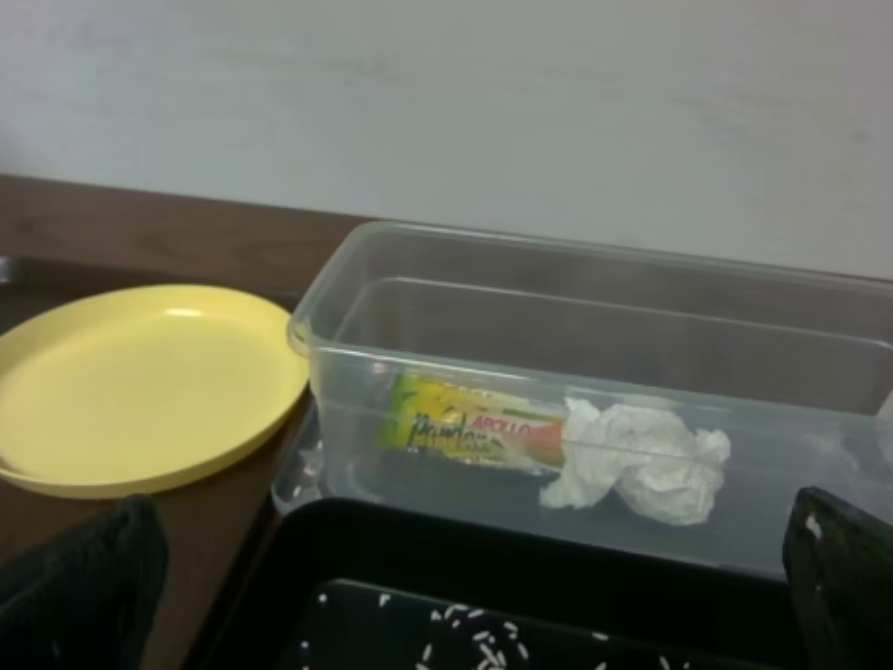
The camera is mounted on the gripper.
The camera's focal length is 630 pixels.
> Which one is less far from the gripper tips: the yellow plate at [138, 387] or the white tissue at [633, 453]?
white tissue
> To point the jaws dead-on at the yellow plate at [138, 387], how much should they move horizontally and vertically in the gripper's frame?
left by 19.0 cm and down by 11.8 cm
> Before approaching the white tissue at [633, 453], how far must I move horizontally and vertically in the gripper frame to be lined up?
right by 7.0 cm and down by 8.8 cm
